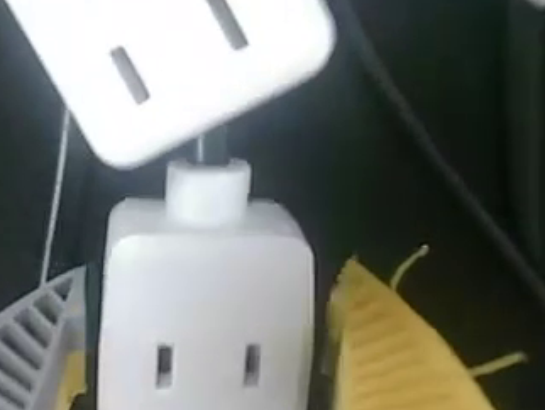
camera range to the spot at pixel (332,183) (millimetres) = 105
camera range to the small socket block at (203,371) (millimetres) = 95
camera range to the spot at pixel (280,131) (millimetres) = 101
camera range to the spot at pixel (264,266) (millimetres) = 92
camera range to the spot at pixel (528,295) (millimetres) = 119
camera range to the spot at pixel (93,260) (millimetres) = 106
